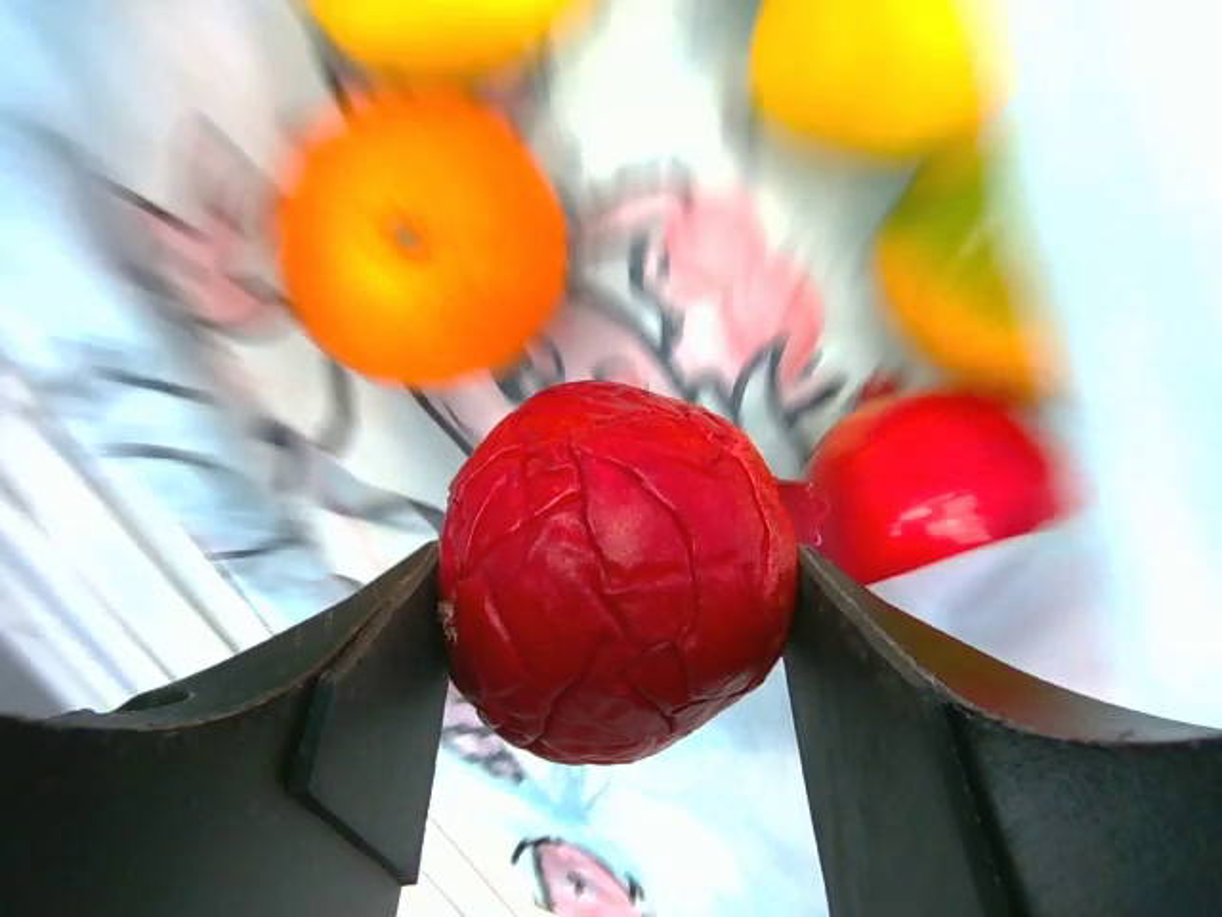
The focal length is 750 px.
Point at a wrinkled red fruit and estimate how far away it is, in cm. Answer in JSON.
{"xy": [613, 568], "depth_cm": 10.9}
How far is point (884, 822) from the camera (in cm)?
8.7
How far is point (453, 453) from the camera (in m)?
0.253
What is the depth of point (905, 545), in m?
0.178
